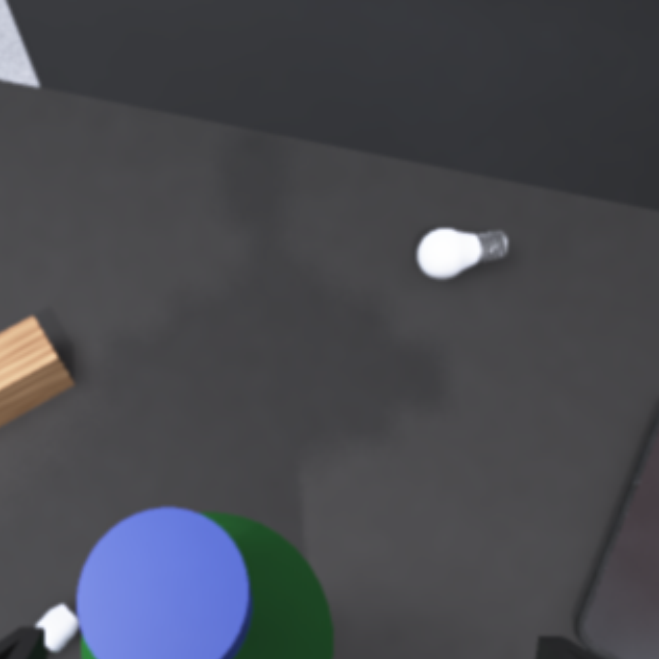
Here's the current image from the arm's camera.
Input: Which of the plug @ (59,626) and the bottle @ (184,624) is the camera farther from? Return JSON.
Output: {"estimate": "plug"}
Input: Please determine how far apart the bulb @ (457,251) and pixel (305,36) are. Answer in inches. Return JSON.
Output: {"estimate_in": 12.4}
Input: Find the distance between the bulb @ (457,251) and the camera. Answer in inches. Return JSON.
Output: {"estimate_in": 15.3}
